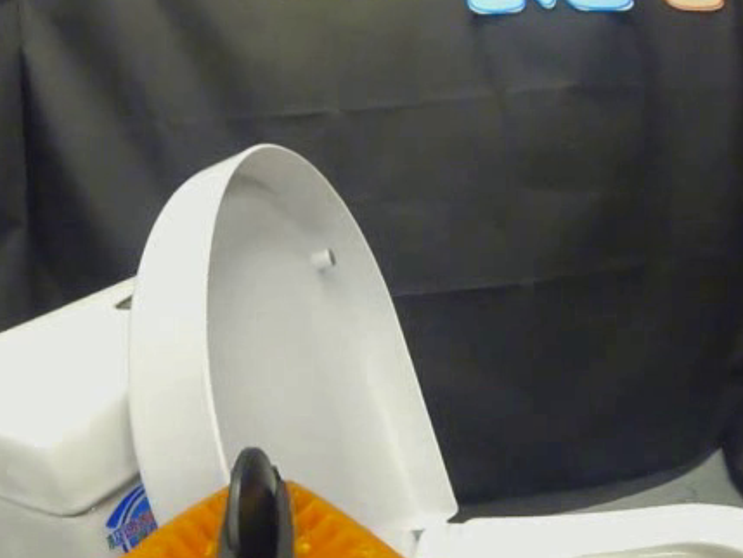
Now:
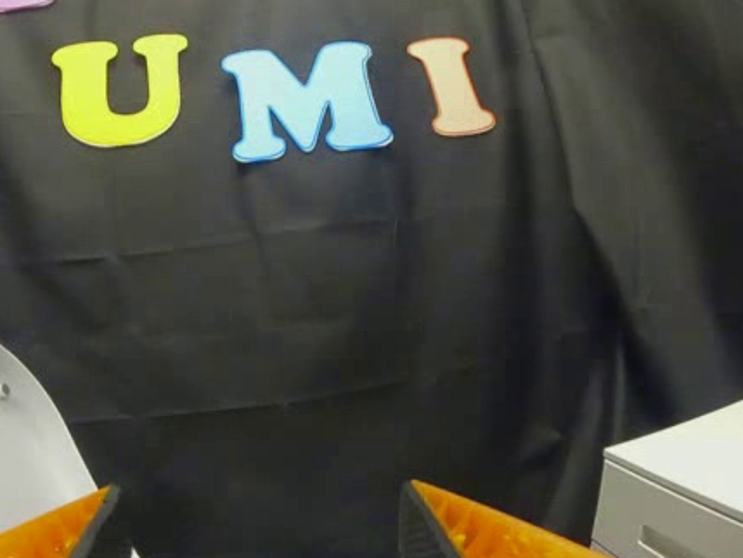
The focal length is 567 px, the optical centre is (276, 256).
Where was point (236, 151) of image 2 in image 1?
[471, 2]
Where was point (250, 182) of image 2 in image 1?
[486, 37]
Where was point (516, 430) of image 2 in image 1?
[731, 334]
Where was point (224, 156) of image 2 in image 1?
[457, 8]
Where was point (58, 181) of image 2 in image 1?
[265, 30]
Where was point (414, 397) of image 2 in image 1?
[653, 287]
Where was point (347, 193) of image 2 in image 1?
[591, 55]
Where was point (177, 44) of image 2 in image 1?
out of view
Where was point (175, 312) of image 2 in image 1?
[415, 181]
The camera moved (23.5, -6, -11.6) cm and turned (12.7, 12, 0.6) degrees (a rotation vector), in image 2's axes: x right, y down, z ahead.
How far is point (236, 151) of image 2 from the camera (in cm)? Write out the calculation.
In image 1: (471, 2)
Lens distortion: too large to triangulate
Estimated depth ~ 116.1 cm
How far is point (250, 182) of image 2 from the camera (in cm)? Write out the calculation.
In image 1: (486, 37)
Lens distortion: too large to triangulate
Estimated depth ~ 115.7 cm
